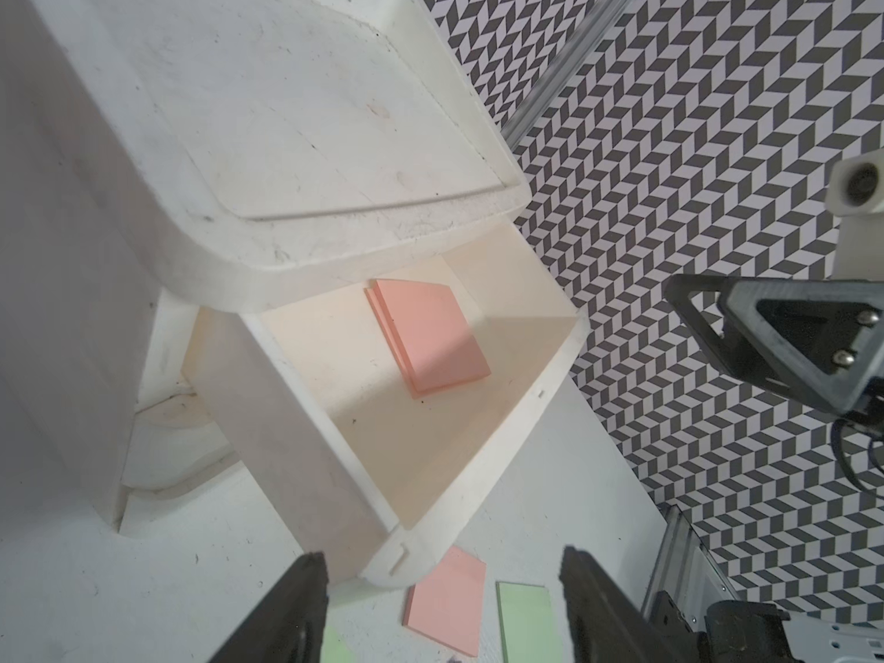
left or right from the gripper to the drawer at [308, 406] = Left.
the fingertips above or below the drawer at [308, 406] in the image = Below.
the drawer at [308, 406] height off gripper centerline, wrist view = Up by 1.4 cm.
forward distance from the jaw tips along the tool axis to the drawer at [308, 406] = 4.1 cm.
